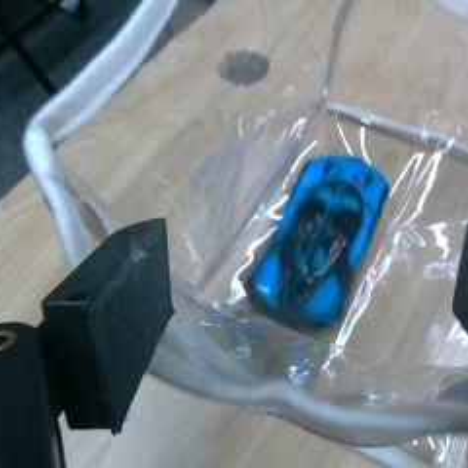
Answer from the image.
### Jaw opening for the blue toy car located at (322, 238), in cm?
6 cm

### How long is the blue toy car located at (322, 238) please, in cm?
13 cm

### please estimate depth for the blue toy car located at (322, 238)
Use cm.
28 cm

